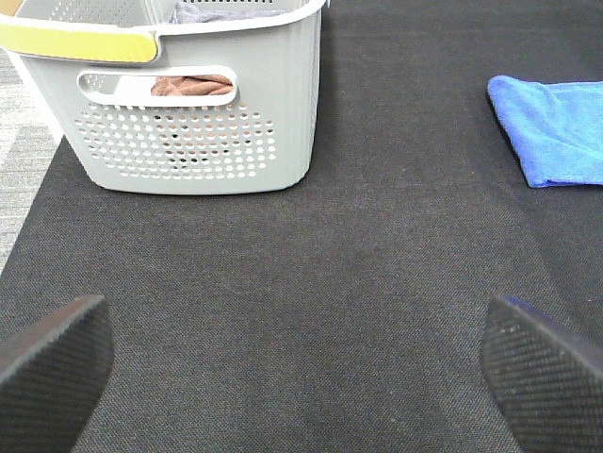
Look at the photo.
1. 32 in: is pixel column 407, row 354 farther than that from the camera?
no
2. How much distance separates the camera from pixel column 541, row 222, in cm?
~40.0 cm
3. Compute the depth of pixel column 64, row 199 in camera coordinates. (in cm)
~43.1 cm
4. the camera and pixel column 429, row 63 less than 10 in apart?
no
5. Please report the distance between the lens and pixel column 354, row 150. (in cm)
~46.2 cm
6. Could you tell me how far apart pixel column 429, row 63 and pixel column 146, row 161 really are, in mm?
~348 mm
